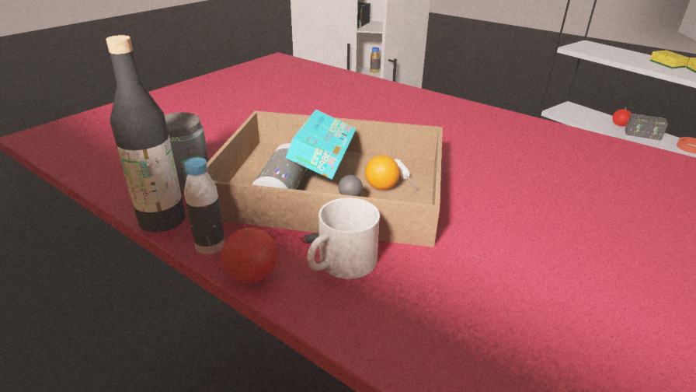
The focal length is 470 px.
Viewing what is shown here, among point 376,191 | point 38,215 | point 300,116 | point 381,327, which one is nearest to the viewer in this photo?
point 381,327

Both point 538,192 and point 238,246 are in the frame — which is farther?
point 538,192

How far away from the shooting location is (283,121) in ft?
3.302

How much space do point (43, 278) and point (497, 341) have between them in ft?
5.134

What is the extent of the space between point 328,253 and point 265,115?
0.447 metres

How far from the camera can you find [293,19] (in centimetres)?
190.7

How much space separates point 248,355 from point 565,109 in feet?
5.603

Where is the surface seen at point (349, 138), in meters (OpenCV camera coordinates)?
(0.004, -0.110, 0.906)

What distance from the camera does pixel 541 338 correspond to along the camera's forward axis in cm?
59.5

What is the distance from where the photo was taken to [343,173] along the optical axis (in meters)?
0.934

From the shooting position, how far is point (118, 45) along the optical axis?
24.84 inches

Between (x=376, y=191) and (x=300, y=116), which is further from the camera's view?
(x=300, y=116)

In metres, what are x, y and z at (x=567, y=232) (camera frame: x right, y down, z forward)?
(0.366, 0.062, 0.784)

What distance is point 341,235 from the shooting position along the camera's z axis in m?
0.641

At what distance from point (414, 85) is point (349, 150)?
103.7 cm

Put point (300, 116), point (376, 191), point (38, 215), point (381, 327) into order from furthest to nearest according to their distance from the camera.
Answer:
1. point (38, 215)
2. point (300, 116)
3. point (376, 191)
4. point (381, 327)

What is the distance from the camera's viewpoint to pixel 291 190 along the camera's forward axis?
0.742 m

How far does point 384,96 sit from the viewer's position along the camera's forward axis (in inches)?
51.47

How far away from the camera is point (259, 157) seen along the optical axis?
38.85 inches

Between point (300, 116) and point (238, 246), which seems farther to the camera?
point (300, 116)

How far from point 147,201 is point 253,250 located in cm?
22.4

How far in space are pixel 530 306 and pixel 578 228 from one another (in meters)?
0.230

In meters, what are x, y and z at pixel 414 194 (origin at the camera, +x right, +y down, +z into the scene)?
(0.123, -0.002, 0.872)
